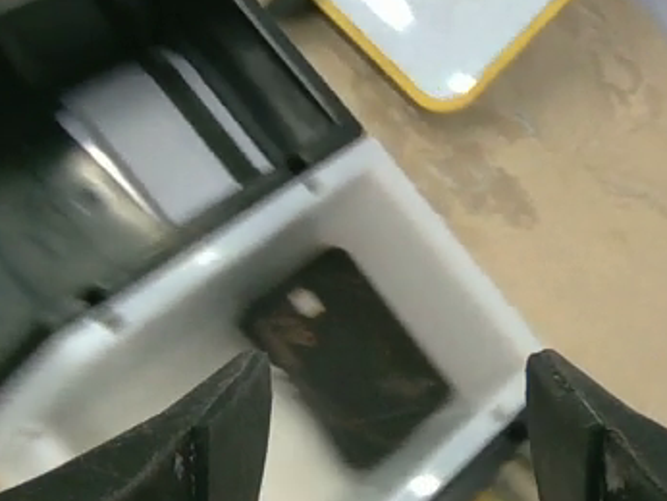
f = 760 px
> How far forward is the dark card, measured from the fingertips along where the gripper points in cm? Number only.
10.3
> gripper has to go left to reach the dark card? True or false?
true
